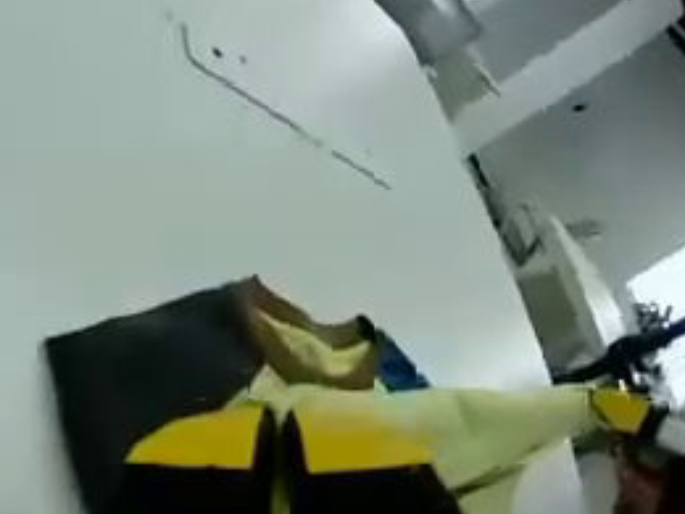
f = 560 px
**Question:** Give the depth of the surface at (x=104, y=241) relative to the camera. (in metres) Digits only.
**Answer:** 0.239

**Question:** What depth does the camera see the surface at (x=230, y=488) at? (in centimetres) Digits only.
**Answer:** 8.9

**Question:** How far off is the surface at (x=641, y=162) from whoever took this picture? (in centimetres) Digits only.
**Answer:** 473.1

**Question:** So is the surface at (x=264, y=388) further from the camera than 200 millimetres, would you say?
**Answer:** Yes.

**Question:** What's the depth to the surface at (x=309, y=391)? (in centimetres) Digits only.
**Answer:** 31.2

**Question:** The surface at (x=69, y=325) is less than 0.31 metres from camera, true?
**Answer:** Yes.

